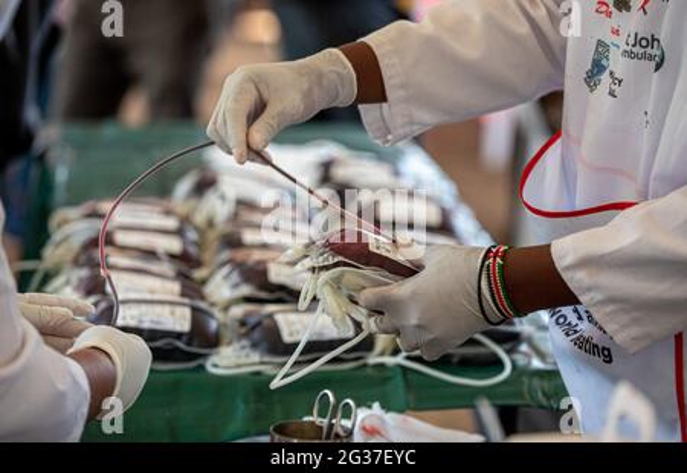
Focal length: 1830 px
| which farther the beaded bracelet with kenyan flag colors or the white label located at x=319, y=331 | white label |
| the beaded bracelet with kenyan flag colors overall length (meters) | 0.07 |
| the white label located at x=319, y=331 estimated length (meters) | 0.10 |
